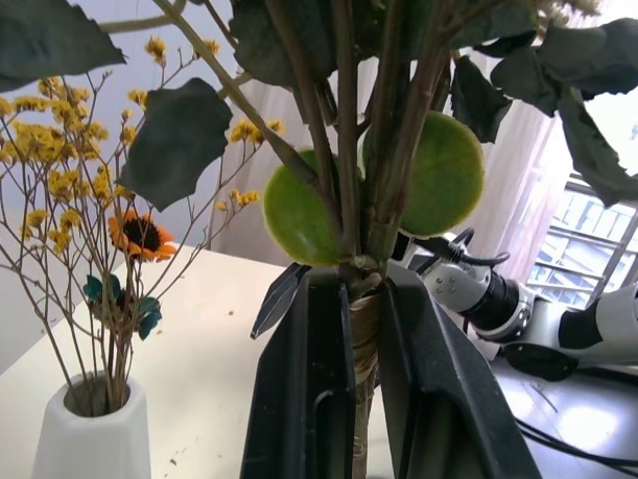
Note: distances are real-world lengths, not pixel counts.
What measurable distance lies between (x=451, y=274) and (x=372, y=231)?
1.004 feet

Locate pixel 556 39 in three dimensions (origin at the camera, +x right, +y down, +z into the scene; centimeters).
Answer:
(5.4, -4.6, 9.3)

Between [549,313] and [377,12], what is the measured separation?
38.6cm

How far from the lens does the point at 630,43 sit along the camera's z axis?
0.296ft

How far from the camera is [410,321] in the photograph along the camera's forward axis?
0.242ft

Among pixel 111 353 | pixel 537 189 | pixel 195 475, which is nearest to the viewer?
pixel 111 353

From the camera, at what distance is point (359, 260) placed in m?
0.087

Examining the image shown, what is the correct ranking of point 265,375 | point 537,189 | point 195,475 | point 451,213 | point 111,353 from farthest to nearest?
point 537,189 → point 195,475 → point 111,353 → point 451,213 → point 265,375

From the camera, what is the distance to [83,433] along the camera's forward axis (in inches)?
7.99

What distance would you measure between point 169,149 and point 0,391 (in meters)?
0.402

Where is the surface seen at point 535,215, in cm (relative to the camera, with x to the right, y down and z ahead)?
(61.2, -6.8, 116.3)

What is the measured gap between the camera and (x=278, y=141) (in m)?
0.091

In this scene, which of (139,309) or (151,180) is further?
(139,309)

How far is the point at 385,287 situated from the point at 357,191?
0.021 meters

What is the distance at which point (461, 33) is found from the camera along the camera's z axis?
0.073 meters

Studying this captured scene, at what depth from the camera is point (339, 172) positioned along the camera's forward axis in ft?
0.270

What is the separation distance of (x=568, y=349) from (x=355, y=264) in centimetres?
36.6

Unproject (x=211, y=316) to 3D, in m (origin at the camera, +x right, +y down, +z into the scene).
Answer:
(-0.146, 0.105, 0.556)

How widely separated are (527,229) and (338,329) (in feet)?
4.131

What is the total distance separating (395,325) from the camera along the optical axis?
7.4cm

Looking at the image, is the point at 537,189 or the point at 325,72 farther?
the point at 537,189

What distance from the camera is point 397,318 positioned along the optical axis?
0.075 meters

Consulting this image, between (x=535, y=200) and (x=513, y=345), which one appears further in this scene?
(x=535, y=200)
